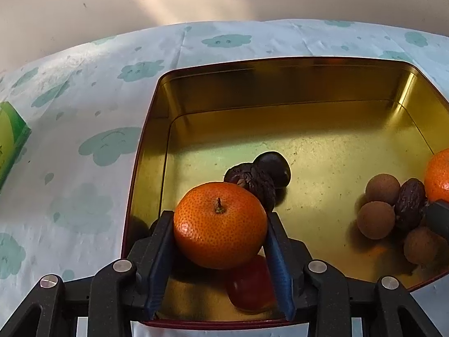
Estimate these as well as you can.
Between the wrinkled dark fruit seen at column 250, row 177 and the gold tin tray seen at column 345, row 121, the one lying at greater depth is the gold tin tray.
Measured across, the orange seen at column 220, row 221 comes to 3.9 centimeters.
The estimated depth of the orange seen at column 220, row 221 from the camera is 9.6 centimeters.
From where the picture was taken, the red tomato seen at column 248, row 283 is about 10.8 centimeters away.
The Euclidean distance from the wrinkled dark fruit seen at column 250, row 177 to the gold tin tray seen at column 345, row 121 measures 12.3 centimeters.
